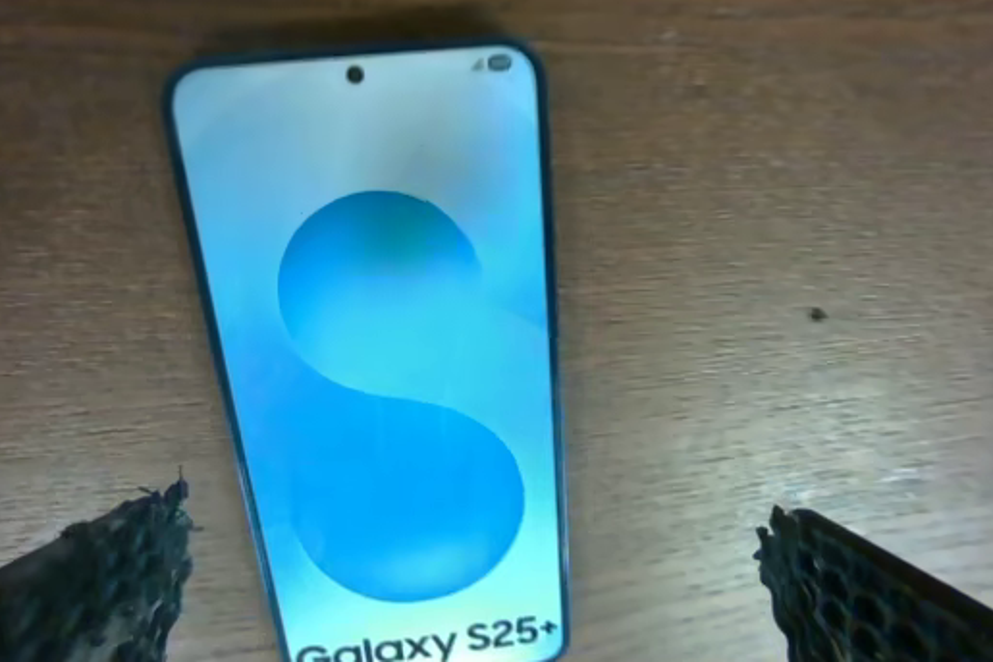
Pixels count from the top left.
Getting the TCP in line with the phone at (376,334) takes 0.024 metres left and 0.008 metres up.
